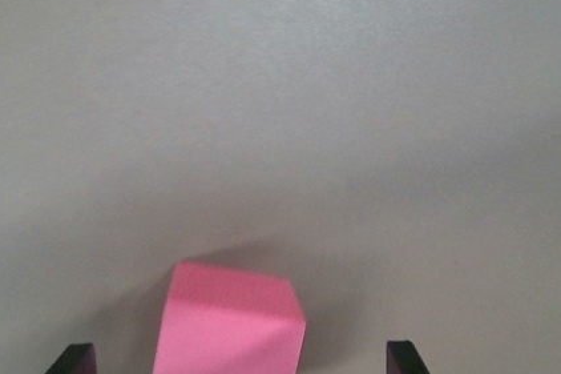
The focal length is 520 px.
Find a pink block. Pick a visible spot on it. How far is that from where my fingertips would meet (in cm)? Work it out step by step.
Where the fingertips would meet: at (243, 350), depth ≈ 16.4 cm
Pink block: at (234, 324), depth ≈ 21.6 cm
Ahead = object depth - fingertip depth = 21.6 - 16.4 = 5.2 cm
Right of the fingertips ≈ -0.7 cm
Down from the fingertips ≈ 0.8 cm
Straight-line distance = √(ahead² + right² + down²) = √(5.2² + (-0.7)² + 0.8²) = 5.3 cm
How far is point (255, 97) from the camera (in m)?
0.265
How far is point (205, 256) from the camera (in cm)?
27.2
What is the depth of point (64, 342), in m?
0.270
